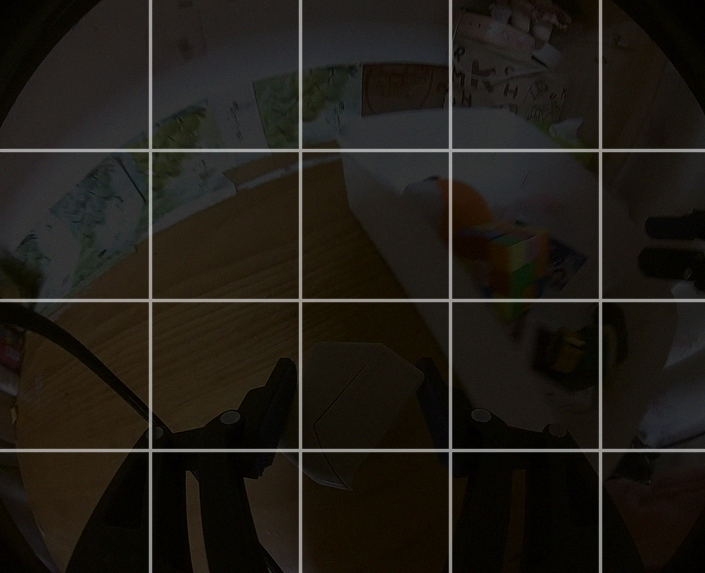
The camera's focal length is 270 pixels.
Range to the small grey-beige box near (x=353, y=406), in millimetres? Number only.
92

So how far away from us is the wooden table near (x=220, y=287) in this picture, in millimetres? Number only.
228

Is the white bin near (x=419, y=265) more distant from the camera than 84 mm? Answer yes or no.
yes

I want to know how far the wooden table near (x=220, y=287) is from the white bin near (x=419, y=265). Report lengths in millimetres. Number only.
174

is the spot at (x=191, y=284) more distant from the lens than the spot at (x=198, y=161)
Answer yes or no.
no

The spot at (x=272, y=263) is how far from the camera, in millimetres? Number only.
239

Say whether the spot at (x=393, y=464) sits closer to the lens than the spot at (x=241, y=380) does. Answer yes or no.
yes

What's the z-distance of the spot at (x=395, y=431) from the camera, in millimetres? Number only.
170

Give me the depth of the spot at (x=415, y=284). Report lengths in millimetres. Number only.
191

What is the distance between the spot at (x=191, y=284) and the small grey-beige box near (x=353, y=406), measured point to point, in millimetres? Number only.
215

